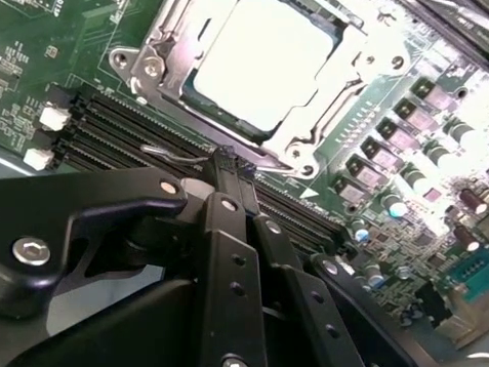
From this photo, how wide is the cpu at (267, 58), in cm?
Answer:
around 4.3 cm
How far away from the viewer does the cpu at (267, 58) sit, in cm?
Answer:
around 15.2 cm
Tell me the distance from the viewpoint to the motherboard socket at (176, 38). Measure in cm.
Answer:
around 15.1 cm
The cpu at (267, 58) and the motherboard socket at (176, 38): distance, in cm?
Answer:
around 3.5 cm
